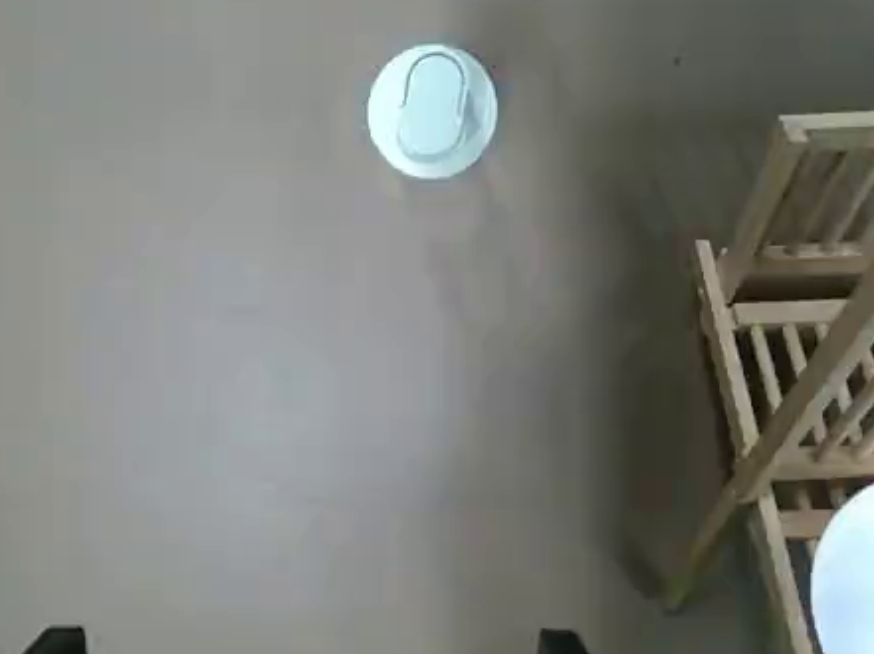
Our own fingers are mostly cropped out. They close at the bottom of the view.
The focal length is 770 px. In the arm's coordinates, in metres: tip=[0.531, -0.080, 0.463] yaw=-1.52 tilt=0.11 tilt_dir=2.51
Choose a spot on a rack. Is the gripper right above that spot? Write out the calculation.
Rack: at (831, 365)
Spot straight below the gripper: (396, 335)
Error right in the image ~ 0.215 m
Error up in the image ~ 0.017 m (as if seen from straight overhead; perspective puts the point's pixel below the landing spot)
Image right, in the arm's axes = (cos(yaw), sin(yaw)) = (cos(-1.52), sin(-1.52)) = (0.051, -0.999)
Image up, in the arm's axes = (-sin(yaw), cos(yaw)) = (0.999, 0.051)
Move = error right * image right + error up * image up = 0.215 * (0.051, -0.999) + 0.017 * (0.999, 0.051) = (0.028, -0.214) m
Goal = tip + move = (0.531, -0.080) + (0.028, -0.214) = (0.559, -0.294) m
Distance to move = sqrt(0.028**2 + (-0.214)**2) = 0.216 m
Lined up (within 0.02 m)? 0.216 >= 0.02, so no
